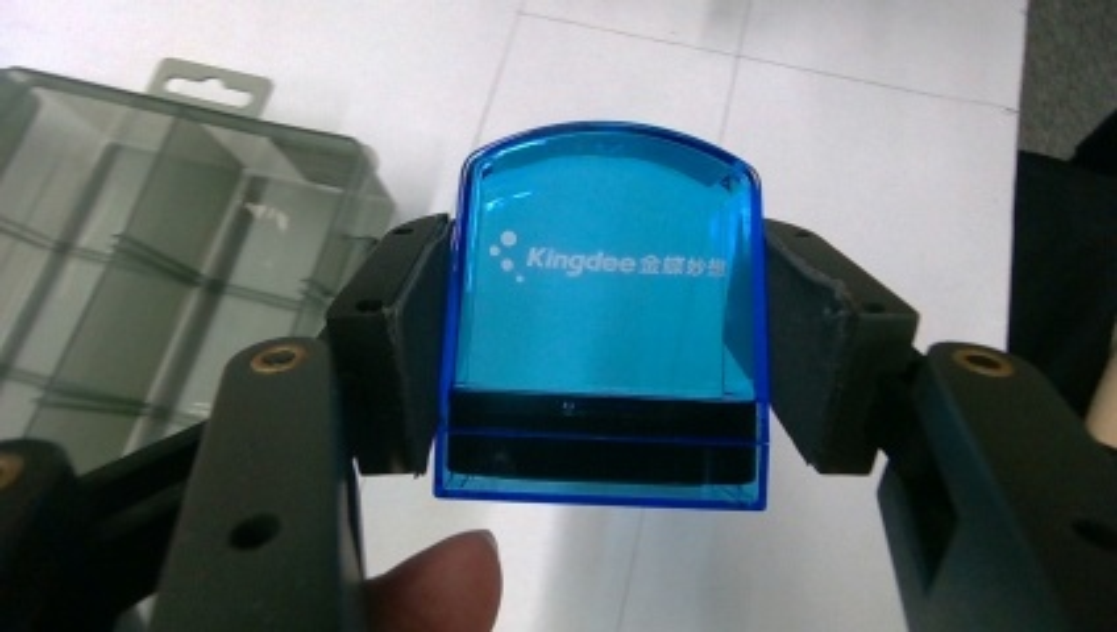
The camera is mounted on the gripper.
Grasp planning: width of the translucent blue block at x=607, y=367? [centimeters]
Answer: 4.7 centimeters
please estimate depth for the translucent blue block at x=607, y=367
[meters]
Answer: 0.084 meters
